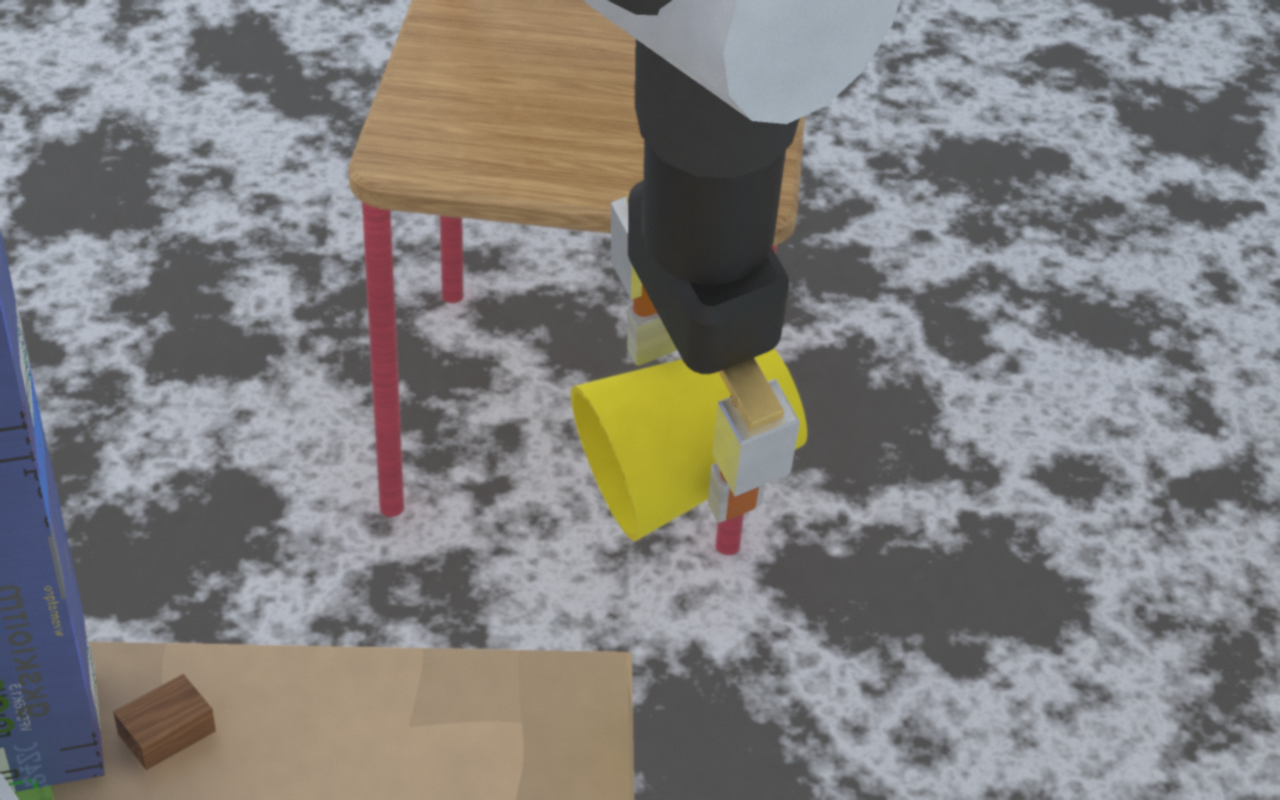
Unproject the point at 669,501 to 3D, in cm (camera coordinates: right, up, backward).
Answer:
(1.1, -3.9, -75.6)

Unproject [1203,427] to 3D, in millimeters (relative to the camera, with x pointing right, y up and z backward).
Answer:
(683, -33, -2367)

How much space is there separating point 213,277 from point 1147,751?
127.7cm

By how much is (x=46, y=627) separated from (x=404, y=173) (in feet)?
4.009

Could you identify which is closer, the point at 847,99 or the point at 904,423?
the point at 904,423

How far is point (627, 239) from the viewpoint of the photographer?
0.718 m

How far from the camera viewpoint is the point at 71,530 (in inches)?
84.68

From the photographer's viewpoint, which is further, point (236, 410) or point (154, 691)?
point (236, 410)

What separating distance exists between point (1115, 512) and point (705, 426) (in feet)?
5.220

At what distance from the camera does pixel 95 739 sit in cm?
75.9

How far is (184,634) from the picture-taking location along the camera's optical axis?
2.050 metres

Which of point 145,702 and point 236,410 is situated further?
point 236,410

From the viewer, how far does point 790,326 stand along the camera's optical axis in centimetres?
247.0

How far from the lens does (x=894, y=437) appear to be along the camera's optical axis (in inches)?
91.62

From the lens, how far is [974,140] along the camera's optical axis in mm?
2796

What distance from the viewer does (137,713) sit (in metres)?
0.784

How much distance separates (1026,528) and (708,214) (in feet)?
5.530
